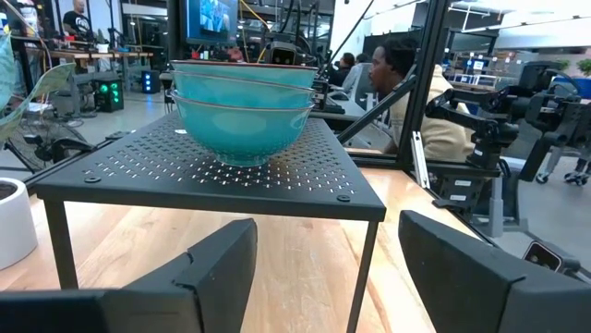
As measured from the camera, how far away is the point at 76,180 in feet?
0.605

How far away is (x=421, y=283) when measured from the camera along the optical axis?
9.1 cm

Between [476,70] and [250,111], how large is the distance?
4.336 m

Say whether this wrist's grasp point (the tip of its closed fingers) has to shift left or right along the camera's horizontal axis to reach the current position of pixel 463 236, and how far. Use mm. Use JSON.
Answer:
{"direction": "right", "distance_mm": 35}

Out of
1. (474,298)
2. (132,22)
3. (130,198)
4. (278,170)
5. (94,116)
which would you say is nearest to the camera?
(474,298)

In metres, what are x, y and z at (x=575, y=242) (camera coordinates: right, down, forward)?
(1.902, 0.502, 2.026)

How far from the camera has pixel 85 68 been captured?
3.362 m

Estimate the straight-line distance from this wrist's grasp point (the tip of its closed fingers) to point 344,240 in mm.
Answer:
344

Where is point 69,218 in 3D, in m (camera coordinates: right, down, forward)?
(-0.324, 0.070, 0.420)

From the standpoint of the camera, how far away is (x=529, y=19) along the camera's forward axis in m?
3.367

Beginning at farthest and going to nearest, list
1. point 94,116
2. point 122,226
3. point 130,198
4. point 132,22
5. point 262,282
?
point 132,22
point 94,116
point 122,226
point 262,282
point 130,198

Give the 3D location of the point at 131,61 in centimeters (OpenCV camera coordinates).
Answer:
(-224.8, -145.6, 400.5)

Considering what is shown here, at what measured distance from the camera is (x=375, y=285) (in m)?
0.352

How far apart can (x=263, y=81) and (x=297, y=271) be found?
0.248 metres

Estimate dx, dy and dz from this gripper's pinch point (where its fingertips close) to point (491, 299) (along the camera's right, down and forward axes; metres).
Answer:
(0.030, 0.008, -0.048)

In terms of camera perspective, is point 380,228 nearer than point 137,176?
No

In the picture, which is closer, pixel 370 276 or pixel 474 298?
pixel 474 298

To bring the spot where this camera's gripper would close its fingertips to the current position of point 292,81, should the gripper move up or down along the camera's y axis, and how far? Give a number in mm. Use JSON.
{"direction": "up", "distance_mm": 80}

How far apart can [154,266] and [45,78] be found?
230mm

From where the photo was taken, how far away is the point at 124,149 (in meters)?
0.251

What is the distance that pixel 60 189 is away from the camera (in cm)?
17.7

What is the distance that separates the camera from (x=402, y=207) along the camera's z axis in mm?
558

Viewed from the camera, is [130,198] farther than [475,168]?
No

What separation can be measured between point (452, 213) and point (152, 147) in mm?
520

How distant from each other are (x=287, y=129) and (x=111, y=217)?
0.351 m

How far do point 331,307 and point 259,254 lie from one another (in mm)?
119

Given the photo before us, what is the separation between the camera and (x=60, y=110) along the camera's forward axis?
2985 millimetres
